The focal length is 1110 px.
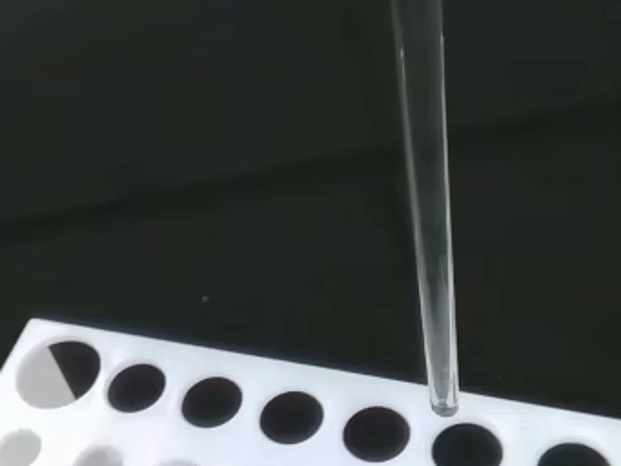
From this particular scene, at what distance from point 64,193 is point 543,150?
0.823 feet

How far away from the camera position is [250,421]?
1.225 feet

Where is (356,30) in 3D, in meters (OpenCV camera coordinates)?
(0.027, -0.120, 0.654)

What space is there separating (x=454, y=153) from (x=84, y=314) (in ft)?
0.663

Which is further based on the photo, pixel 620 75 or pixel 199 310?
pixel 620 75

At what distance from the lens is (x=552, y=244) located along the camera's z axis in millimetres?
522

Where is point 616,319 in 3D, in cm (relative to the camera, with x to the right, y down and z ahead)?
(12.9, 3.6, 49.0)

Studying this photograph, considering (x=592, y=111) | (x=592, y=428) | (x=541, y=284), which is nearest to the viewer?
(x=592, y=428)

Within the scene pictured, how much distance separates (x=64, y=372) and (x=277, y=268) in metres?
0.144

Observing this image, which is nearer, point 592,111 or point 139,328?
point 139,328

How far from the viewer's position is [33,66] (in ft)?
2.222

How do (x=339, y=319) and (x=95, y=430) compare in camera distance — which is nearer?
(x=95, y=430)

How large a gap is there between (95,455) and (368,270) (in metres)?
0.190

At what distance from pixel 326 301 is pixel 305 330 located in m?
0.019

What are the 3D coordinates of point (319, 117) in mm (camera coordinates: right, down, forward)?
(5, -63, 605)

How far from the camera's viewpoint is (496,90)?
1.968 feet

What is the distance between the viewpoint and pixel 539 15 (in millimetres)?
638

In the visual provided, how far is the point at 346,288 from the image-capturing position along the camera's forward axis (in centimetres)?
52.1

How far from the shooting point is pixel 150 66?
2.164 ft

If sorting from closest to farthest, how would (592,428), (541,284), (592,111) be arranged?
1. (592,428)
2. (541,284)
3. (592,111)

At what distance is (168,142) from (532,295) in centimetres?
21.9

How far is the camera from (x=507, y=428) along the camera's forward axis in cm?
35.9

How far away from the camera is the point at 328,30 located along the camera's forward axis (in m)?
0.658
